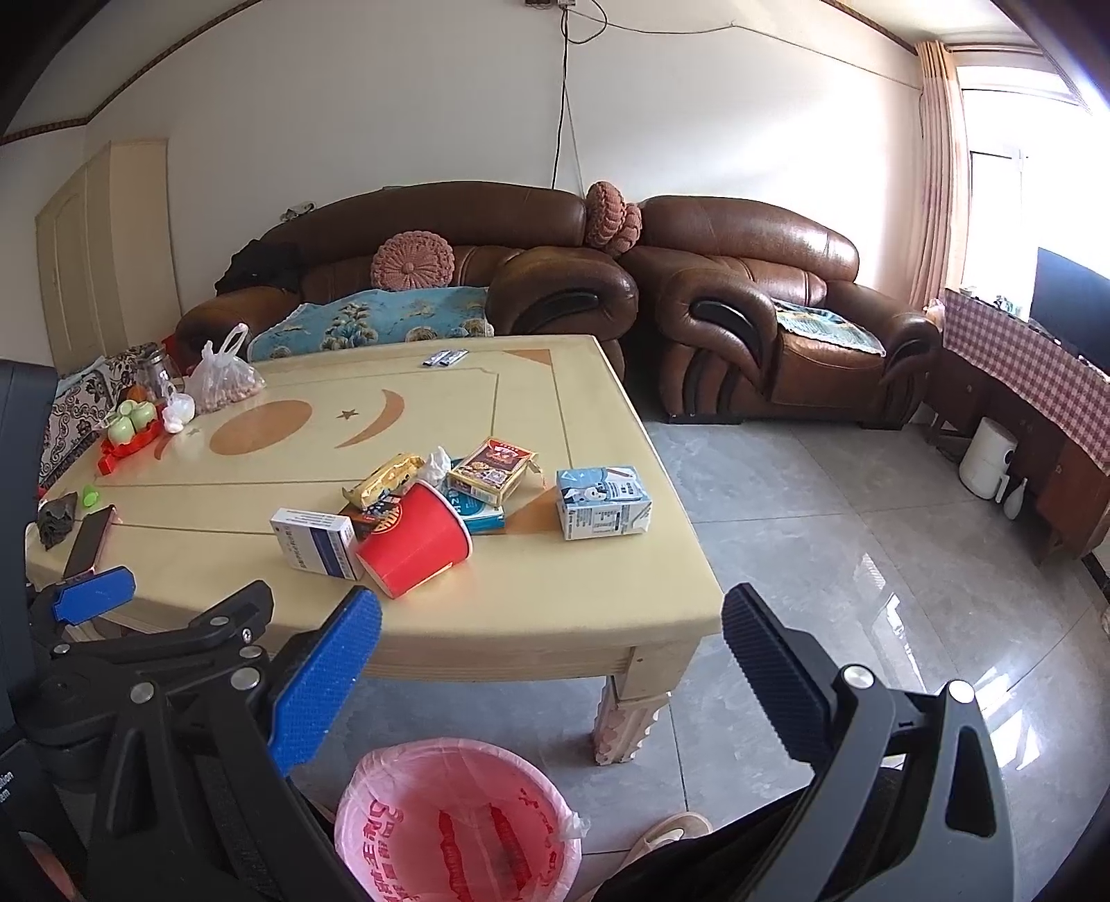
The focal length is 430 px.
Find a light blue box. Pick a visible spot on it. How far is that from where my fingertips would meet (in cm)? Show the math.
Where the fingertips would meet: at (552, 586), depth ≈ 12.9 cm
Light blue box: at (599, 499), depth ≈ 39.2 cm
Forward = object depth - fingertip depth = 39.2 - 12.9 = 26.3 cm
Right of the fingertips ≈ 4.5 cm
Down from the fingertips ≈ -0.9 cm
Distance = √(forward² + right² + down²) = √(26.3² + 4.5² + (-0.9)²) = 26.7 cm
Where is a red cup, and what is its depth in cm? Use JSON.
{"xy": [422, 540], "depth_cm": 33.2}
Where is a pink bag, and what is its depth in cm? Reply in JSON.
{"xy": [433, 819], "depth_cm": 45.3}
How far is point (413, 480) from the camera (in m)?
0.421
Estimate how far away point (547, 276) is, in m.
1.234
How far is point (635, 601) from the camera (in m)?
0.344
